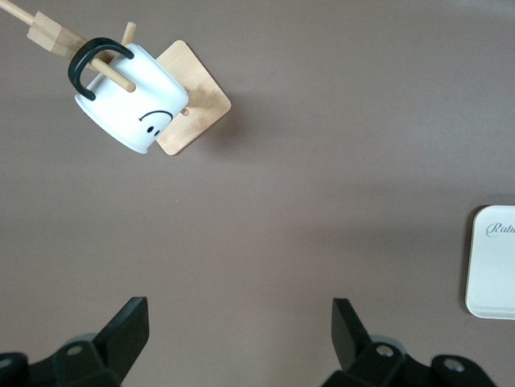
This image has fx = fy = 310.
sideways and up-down gripper shift to the handle at (97, 44) - Left 13.5 centimeters and up 18.7 centimeters.
EE vertical move in image to aim at the cup at (134, 117) - Up.
viewer distance to the handle at (97, 44) - 27.5 centimeters.
